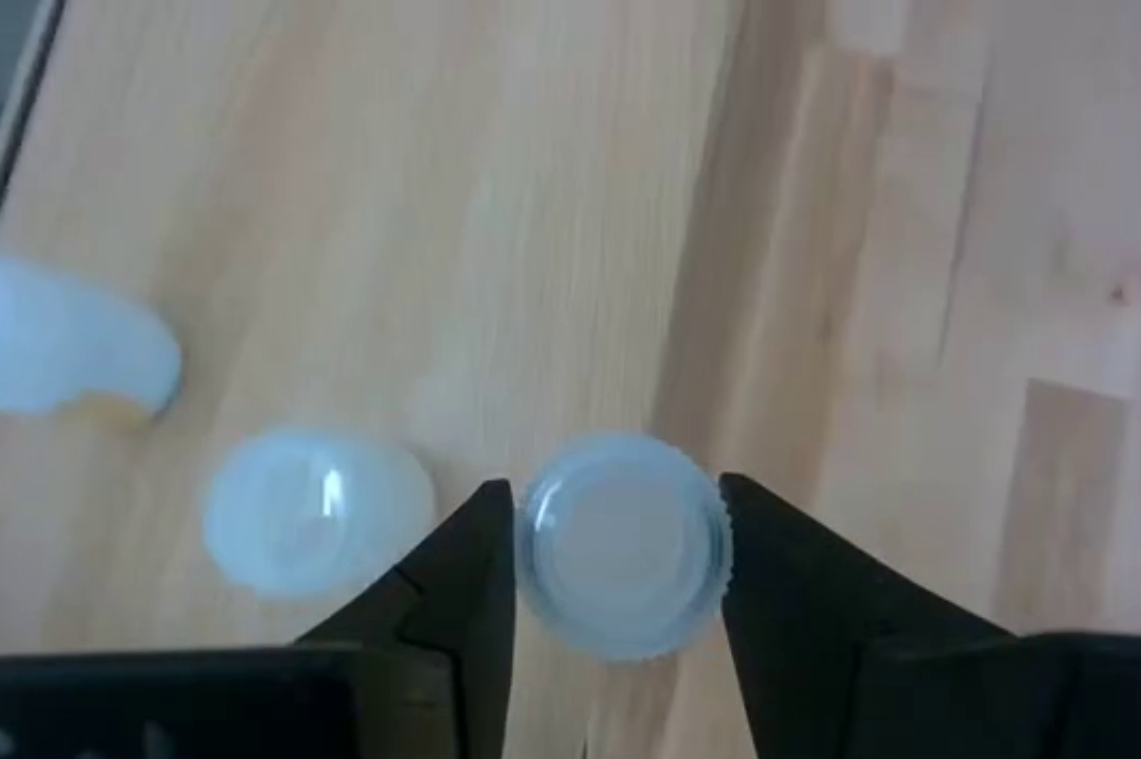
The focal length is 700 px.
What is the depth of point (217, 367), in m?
0.19
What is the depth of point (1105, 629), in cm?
30.9
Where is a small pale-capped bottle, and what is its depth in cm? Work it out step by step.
Pixel: (625, 543)
Opposite edges: (625, 434), (625, 661)
Span in the image = 661 − 434 = 227 px
Physical span ≈ 3.2 cm
Depth = focal length × physical span / span in the image = 700 × 3.2 / 227 = 9.9 cm
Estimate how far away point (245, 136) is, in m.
0.20
